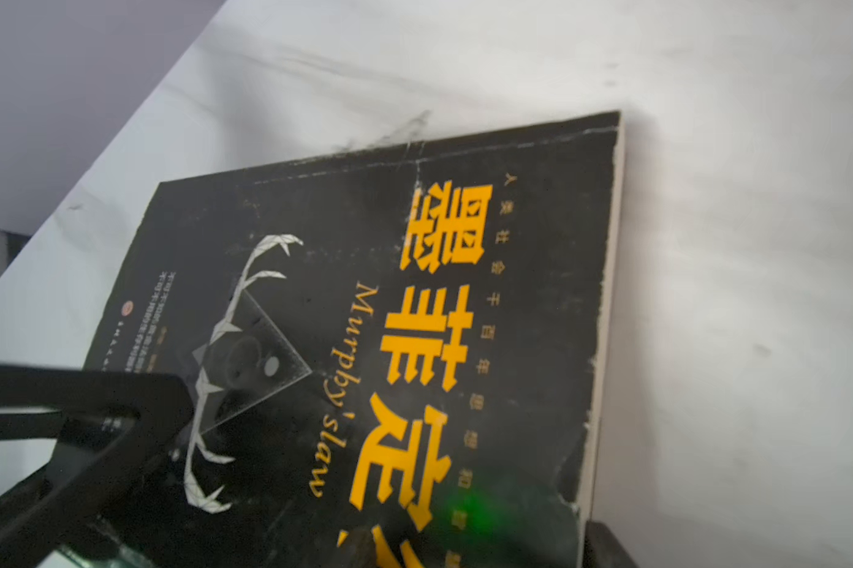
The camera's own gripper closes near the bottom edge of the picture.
how should u move the fingers to reach the black book (side, height, depth)
A rough figure will do. -> left by 3 centimeters, then up by 4 centimeters, then forward by 5 centimeters
